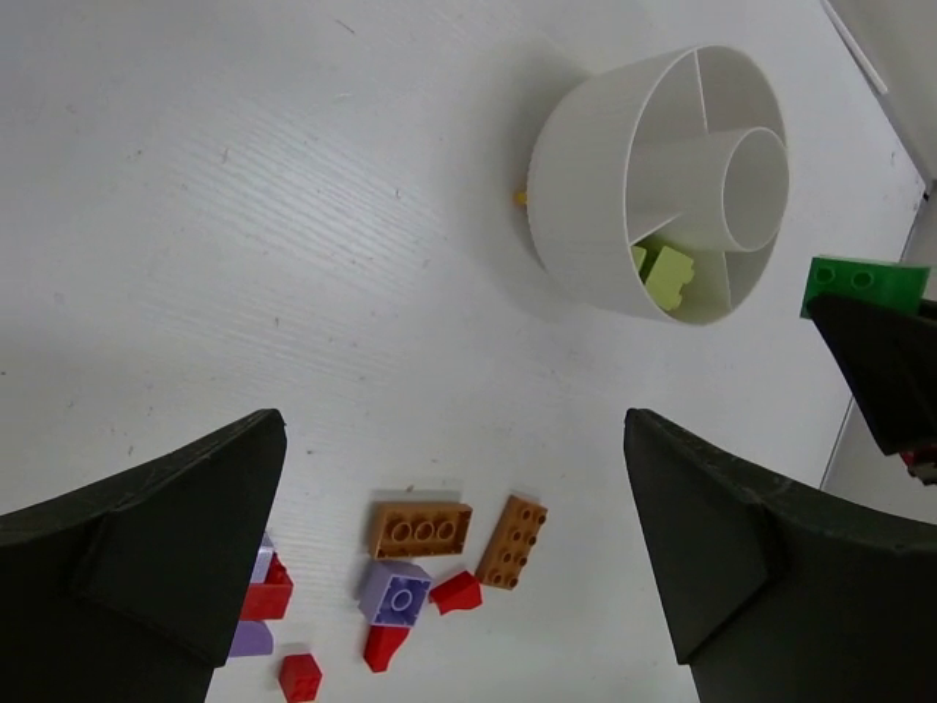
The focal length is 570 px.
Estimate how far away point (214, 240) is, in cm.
26.2
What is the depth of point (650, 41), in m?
0.390
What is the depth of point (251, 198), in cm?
26.7
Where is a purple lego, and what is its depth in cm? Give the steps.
Location: (396, 592)
Endpoints: (366, 584), (422, 605)
Apparent span = sqrt((422 - 366)^2 + (605 - 584)^2) = 60 px
Physical span: about 3.7 cm
Distance from the camera = focal length * physical span / apparent span = 570 * 3.7 / 60 = 35.1 cm
